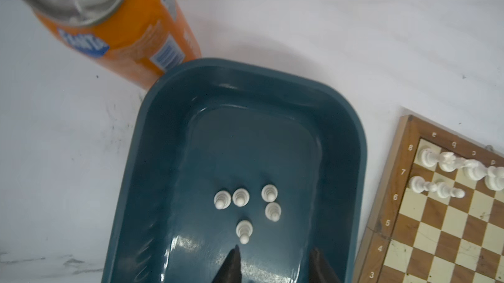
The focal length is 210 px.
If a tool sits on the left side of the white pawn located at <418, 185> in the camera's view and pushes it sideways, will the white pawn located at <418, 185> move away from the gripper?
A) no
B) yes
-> B
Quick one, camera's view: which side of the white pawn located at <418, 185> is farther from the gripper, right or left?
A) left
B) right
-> B
